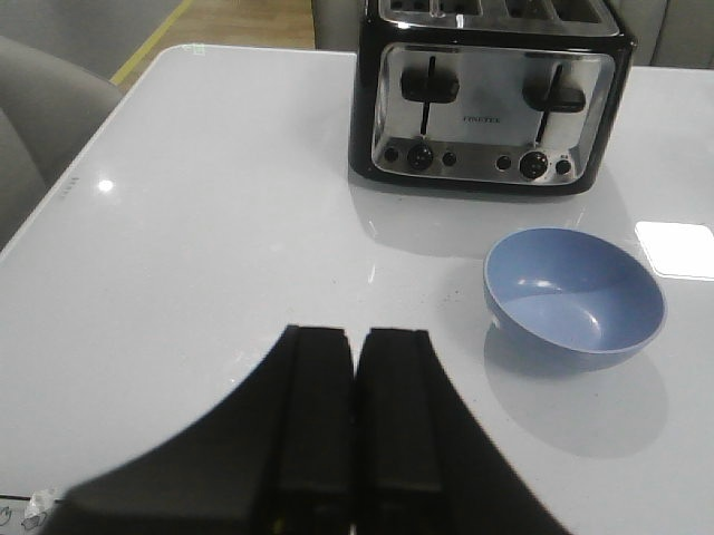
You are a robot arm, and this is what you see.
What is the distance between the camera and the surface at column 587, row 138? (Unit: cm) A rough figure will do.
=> 55 centimetres
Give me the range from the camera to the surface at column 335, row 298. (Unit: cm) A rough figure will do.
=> 48 centimetres
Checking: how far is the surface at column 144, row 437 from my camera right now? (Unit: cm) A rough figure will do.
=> 38 centimetres
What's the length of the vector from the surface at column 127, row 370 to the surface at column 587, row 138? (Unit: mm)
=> 467 millimetres
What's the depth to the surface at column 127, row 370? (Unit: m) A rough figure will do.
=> 0.42 metres
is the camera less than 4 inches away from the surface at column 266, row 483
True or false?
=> true
